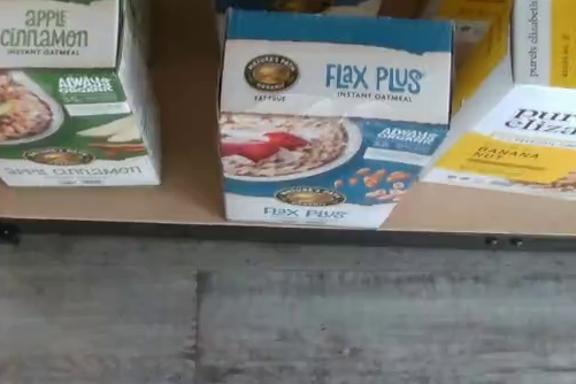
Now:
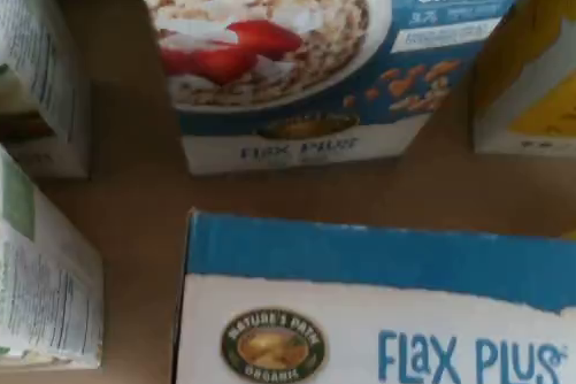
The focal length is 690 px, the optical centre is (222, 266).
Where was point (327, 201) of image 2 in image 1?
hidden
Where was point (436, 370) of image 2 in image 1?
[355, 83]
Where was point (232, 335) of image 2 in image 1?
[249, 68]
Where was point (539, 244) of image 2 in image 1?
[413, 22]
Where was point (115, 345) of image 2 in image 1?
[170, 171]
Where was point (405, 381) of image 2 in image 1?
[338, 88]
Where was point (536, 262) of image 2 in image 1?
[410, 31]
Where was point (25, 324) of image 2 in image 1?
[132, 92]
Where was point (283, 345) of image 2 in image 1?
[276, 72]
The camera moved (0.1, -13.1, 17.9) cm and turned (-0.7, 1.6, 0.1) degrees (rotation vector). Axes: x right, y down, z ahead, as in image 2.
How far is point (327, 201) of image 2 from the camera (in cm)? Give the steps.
Same point in image 1: hidden, so can't triangulate
Estimated depth ≈ 41.0 cm
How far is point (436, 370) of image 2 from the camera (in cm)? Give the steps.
Same point in image 1: (355, 83)
Lens distortion: small
Corrected for the turn = (355, 83) rotated by (0.7, -1.6, -0.1) degrees = (335, 75)
Disparity in y = 75 - 370 = -295 px
Pixels from centre = 75 - 266 = -191 px
Depth = (focal length * move down - pixels from centre * move ahead) / disparity = (690 * (-13.1) - (-191) * 17.9) / (-295) = (-9039 - (-3418.9)) / (-295) = -5620.1 / (-295) = 19.1 cm
